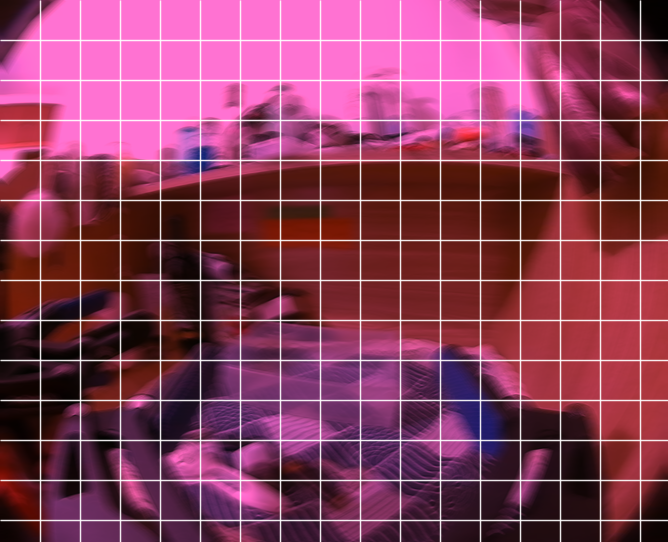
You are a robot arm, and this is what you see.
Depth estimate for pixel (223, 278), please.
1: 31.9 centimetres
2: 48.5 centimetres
2
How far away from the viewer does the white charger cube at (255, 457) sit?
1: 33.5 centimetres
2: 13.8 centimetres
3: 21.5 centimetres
3
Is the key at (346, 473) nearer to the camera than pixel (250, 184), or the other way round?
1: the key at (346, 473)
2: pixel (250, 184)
1
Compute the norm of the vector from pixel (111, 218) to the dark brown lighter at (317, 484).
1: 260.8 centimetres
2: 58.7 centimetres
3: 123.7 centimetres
2
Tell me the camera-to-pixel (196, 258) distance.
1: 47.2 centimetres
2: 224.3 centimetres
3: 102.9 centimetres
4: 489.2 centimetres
1
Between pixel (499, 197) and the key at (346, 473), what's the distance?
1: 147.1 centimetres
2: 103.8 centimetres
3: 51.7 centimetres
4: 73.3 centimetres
3
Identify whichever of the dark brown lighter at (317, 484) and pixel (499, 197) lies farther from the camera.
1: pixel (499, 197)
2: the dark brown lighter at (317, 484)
1
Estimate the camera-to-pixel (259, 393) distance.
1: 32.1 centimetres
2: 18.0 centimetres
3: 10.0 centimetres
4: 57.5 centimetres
1
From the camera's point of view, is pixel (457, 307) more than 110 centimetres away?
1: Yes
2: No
2
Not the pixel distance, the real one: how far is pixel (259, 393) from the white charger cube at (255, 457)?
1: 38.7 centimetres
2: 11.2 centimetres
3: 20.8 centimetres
2
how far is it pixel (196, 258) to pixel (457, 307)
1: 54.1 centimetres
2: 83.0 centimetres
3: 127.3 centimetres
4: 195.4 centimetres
1
